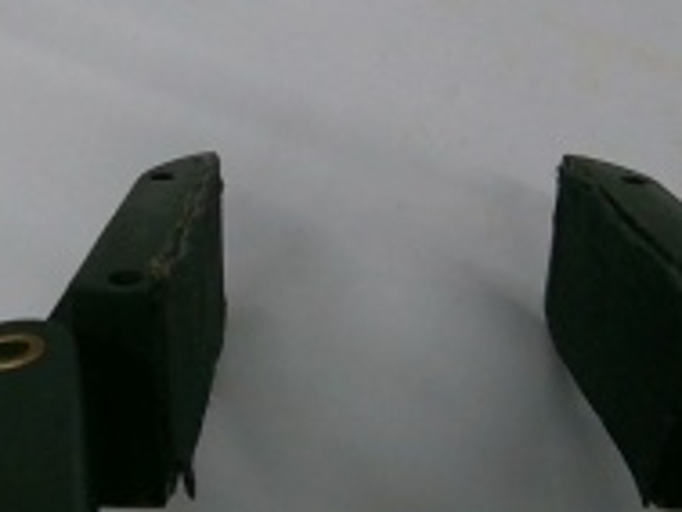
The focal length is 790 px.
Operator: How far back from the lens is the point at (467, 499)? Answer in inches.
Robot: 4.0 inches.
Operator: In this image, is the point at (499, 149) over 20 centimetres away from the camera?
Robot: No.
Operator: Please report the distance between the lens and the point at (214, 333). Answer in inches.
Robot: 3.7 inches.
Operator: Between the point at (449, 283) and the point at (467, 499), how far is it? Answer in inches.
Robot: 1.2 inches.
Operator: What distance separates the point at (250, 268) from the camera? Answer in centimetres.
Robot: 11.6 centimetres.
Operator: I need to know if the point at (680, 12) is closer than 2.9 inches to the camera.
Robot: No.
